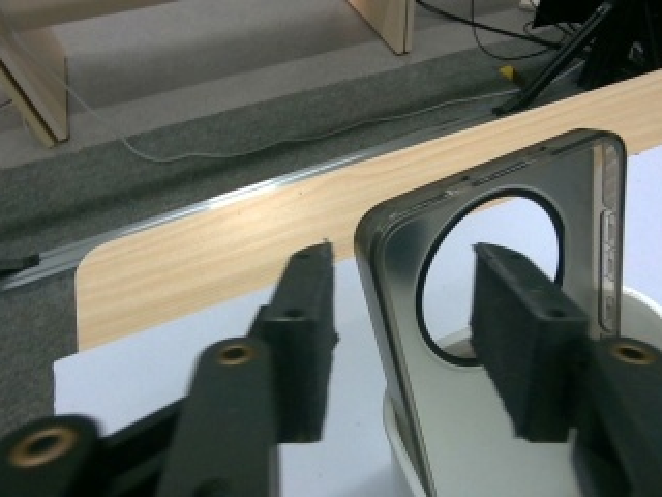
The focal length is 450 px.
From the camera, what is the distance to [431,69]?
1578 mm

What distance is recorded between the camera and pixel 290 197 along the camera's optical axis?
1.134 feet

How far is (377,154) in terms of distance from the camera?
1.34 metres

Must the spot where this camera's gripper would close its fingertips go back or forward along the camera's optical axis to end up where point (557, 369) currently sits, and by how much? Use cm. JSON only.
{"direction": "back", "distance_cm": 4.2}

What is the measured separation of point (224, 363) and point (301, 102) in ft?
5.04

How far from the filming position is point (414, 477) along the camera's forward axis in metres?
0.11

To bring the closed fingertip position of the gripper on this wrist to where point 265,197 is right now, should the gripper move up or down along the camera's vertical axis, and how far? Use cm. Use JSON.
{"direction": "up", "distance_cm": 4.6}

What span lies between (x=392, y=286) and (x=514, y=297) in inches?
1.28

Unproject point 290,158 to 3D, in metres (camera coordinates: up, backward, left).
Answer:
(0.268, -1.355, 0.117)

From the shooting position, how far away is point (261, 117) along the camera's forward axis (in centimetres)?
148.3

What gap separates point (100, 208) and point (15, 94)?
0.40 meters

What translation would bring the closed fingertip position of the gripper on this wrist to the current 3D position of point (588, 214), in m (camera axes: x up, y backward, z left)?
(0.017, -0.009, -0.054)

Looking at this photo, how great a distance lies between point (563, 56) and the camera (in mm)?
1260

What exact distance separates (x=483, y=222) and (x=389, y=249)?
0.665 feet

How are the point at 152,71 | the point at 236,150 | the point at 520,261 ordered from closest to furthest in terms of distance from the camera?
the point at 520,261 < the point at 236,150 < the point at 152,71

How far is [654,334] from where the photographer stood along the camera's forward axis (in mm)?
135

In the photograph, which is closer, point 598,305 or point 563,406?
point 563,406

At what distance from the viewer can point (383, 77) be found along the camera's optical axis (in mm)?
1565

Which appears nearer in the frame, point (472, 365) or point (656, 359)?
point (656, 359)

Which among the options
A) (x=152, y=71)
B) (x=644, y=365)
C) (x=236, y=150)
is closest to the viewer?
(x=644, y=365)

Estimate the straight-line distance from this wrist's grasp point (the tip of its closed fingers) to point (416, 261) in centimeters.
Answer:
0.6

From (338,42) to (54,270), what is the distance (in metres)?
1.25

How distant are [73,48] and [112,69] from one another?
26.2 cm

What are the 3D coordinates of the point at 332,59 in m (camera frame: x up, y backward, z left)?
(0.700, -1.663, -0.006)

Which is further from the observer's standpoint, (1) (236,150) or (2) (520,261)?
(1) (236,150)

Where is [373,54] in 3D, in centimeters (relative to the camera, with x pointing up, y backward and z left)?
(72.0, -166.1, -16.0)

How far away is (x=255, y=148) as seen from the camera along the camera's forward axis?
1.40 meters
